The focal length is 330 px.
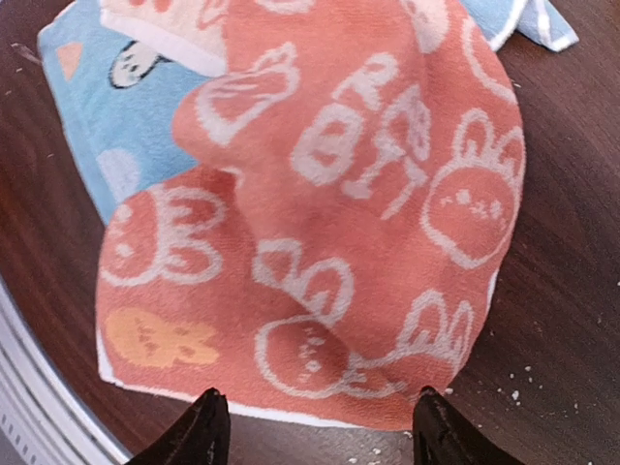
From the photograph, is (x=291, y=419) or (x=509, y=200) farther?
(x=291, y=419)

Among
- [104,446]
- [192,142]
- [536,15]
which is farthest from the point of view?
[104,446]

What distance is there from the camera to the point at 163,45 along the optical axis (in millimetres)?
156

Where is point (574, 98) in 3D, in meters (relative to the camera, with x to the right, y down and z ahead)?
(0.154, -0.078, 0.141)

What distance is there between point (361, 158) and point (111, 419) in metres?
0.205

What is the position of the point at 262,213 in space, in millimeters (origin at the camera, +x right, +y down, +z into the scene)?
(-16, -5, 100)

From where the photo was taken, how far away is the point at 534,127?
0.468 feet

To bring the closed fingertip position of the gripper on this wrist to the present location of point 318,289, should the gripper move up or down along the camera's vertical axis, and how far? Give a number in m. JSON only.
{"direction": "up", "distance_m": 0.035}

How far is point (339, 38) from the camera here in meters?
0.101

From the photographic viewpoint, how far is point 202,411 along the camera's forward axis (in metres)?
0.077

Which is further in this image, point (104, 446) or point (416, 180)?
point (104, 446)

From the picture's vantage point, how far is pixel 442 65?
115mm

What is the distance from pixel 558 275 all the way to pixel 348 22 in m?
0.154

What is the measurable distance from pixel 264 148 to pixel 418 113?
55 mm

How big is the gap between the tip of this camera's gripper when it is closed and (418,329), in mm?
43

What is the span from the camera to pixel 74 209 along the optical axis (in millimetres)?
164

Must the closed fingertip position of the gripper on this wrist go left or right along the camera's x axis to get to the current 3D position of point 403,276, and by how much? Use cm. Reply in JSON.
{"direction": "right", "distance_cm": 2.9}

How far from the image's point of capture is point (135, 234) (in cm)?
11.4

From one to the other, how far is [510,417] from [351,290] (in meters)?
0.124

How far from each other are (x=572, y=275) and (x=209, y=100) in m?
0.187

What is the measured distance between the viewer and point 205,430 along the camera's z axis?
0.075m

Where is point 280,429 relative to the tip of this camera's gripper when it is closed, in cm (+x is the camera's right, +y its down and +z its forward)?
(-1.9, 4.6, 5.2)

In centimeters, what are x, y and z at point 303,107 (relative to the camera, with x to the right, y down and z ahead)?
(-0.3, -3.7, 9.5)

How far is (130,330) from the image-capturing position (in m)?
0.129

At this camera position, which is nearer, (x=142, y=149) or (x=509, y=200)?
(x=509, y=200)

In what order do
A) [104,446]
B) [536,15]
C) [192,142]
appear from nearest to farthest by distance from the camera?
[192,142] → [536,15] → [104,446]

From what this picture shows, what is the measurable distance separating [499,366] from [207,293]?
142 mm
